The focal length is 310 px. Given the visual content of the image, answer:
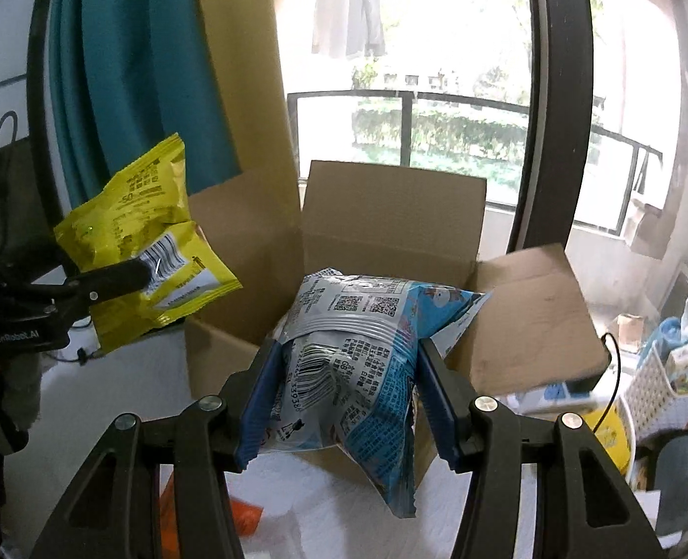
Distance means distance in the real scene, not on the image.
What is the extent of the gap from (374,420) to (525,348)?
189 mm

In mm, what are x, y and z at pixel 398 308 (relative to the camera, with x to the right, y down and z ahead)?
(20, 11, 111)

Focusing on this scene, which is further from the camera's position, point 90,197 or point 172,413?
point 90,197

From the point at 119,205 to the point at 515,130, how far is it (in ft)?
6.276

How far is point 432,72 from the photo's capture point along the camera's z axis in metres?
1.401

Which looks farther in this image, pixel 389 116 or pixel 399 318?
pixel 389 116

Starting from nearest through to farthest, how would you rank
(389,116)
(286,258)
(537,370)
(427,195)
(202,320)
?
(537,370) < (202,320) < (427,195) < (286,258) < (389,116)

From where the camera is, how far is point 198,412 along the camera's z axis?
70 mm

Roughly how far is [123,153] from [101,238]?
1.176 feet

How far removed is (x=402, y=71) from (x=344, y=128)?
52.3cm

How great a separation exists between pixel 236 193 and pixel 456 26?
1710 mm

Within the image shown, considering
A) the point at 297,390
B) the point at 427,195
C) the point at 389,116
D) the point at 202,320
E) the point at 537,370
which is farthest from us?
the point at 389,116

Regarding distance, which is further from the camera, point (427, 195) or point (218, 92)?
point (427, 195)

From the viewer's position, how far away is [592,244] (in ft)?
4.732

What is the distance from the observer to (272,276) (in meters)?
0.433

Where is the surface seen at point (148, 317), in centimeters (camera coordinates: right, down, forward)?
(-13.1, 2.7, 17.3)

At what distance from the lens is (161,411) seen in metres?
0.318

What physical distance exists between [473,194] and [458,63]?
1512mm

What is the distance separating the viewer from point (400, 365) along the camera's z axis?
3.83 inches

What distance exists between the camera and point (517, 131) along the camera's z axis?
4.693 feet

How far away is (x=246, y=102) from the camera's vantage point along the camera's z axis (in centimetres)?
33.3

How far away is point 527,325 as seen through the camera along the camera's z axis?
239mm

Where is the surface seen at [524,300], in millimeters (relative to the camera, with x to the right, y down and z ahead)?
(183, 23, 272)
